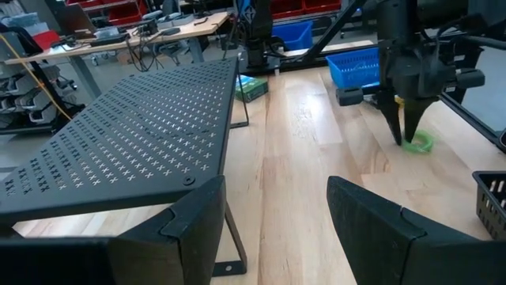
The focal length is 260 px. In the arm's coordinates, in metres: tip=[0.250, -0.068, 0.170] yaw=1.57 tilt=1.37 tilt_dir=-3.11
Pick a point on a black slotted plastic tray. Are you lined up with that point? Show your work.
Black slotted plastic tray: at (136, 151)
Spot straight below the gripper: below the picture
Offset right in the picture ≈ -0.133 m
Offset up in the picture ≈ 0.123 m
Picture right, in the arm's axes = (cos(yaw), sin(yaw)) = (cos(1.57), sin(1.57)) = (0.001, 1.000)
Picture up, in the arm's axes = (-sin(yaw), cos(yaw)) = (-1.000, 0.001)
Move = offset right · picture right + offset up · picture up = -0.133 · (0.001, 1.000) + 0.123 · (-1.000, 0.001) = (-0.123, -0.133) m
New position = tip + move = (0.250, -0.068) + (-0.123, -0.133) = (0.127, -0.201) m
Distance to move = √((-0.123)² + (-0.133)²) = 0.181 m
Lined up (within 0.02 m)? 0.181 ≥ 0.02, so no
